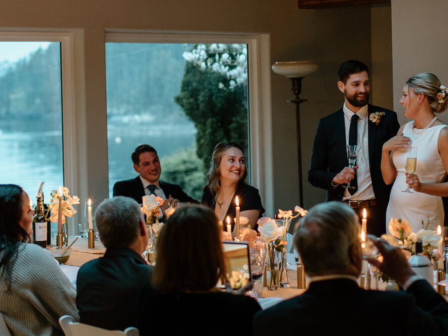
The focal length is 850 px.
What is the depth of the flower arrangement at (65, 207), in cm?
438.3
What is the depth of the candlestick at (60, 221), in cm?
448.4
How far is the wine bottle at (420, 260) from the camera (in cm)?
304.9
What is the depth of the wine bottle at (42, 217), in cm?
442.2
